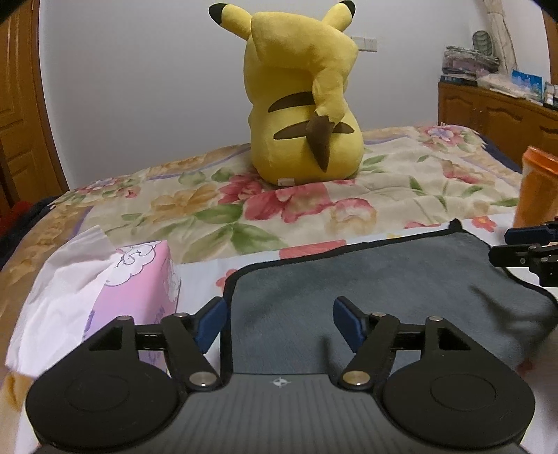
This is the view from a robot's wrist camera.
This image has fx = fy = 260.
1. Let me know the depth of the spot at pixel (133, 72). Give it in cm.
Approximately 101.9 centimeters
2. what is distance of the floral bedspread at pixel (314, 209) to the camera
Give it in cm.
Approximately 40.6 centimeters
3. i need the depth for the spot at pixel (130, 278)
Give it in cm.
Approximately 17.6 centimeters
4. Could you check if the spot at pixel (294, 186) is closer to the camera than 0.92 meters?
Yep
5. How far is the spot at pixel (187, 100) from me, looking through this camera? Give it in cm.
Approximately 119.2 centimeters
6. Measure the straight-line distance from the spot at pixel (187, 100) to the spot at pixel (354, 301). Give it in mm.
Approximately 1403 millimeters
